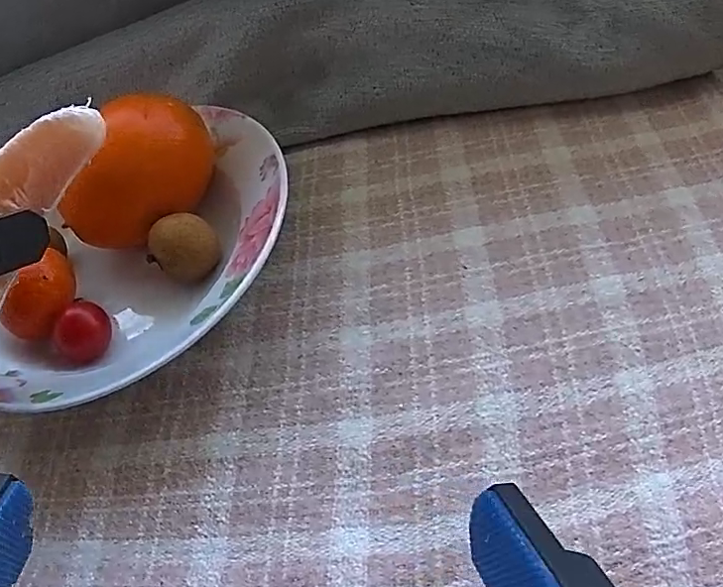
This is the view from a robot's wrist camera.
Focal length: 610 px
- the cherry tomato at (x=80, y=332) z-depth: 22.3 centimeters.
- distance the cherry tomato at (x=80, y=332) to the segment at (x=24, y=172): 7.2 centimeters.
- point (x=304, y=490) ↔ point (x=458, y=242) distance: 11.5 centimeters.
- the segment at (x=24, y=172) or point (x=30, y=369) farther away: Point (x=30, y=369).
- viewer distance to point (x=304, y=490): 18.8 centimeters.
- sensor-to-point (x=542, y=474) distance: 17.6 centimeters.
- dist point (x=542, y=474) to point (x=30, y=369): 19.7 centimeters.
